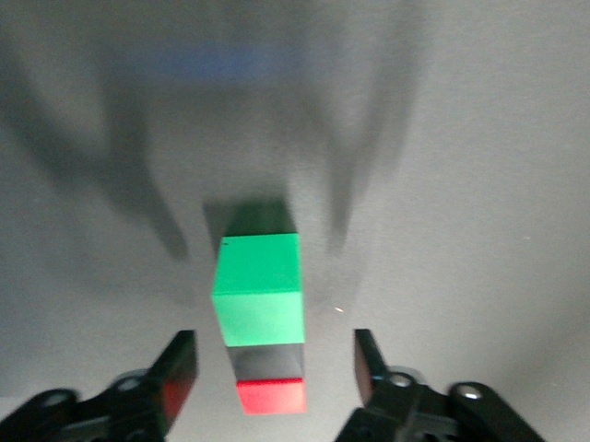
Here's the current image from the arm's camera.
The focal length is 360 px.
Tell me the distance from the viewpoint to pixel <326, 281>. [cm] A rough figure will do.
19
Tell me the distance from the viewpoint to pixel <102, 98>. [cm] A rough figure will do.
12
Tell me the distance from the viewpoint to pixel <198, 214>. [cm] A rough figure will do.
16
